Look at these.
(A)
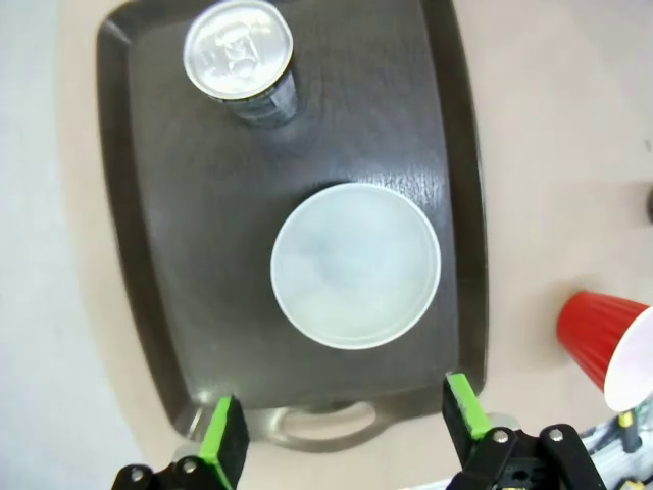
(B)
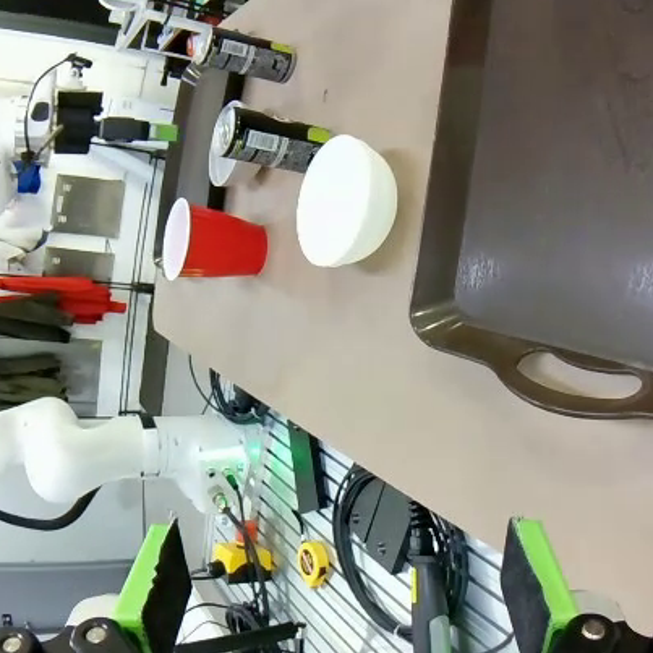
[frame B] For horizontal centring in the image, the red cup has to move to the right.
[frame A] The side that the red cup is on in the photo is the right.
